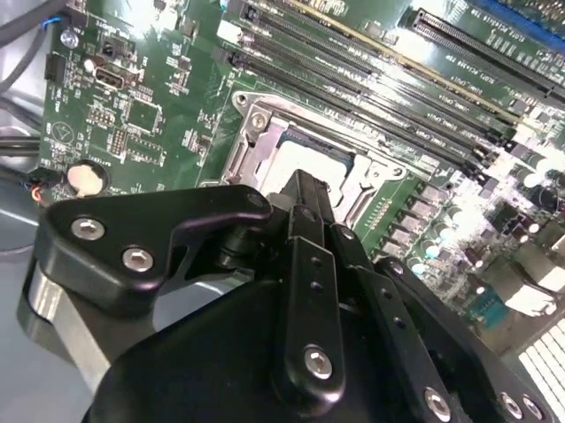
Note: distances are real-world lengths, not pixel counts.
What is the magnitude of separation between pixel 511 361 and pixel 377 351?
19.5cm

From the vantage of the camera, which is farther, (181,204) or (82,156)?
(82,156)

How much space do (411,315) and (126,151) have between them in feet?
0.563

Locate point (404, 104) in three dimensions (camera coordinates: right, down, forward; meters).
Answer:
(0.063, -0.055, 0.179)

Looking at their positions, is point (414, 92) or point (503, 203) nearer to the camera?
point (414, 92)

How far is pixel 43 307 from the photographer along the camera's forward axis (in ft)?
0.236

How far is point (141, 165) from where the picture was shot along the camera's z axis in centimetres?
20.2

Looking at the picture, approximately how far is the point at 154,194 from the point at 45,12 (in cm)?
11.4

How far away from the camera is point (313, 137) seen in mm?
186

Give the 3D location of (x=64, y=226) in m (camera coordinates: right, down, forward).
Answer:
(-0.043, 0.003, 0.068)

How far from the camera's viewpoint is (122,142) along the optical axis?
0.644 feet

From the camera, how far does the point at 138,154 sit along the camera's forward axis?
7.84 inches

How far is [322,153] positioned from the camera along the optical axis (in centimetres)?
18.8

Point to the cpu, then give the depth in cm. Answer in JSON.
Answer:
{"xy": [313, 158], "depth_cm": 18.9}

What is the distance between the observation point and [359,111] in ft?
0.595

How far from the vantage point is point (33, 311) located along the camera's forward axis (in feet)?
0.245

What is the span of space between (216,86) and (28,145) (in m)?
0.126

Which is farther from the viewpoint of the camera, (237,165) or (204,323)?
(237,165)
